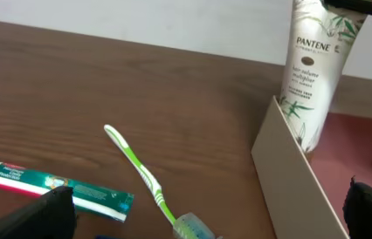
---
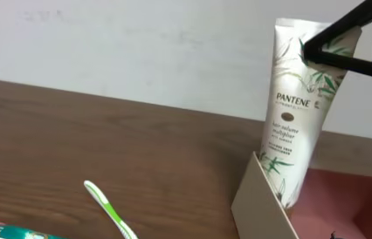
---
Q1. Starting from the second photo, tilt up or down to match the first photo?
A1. down

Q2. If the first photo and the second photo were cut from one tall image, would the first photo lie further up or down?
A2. down

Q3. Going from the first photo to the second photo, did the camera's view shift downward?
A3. no

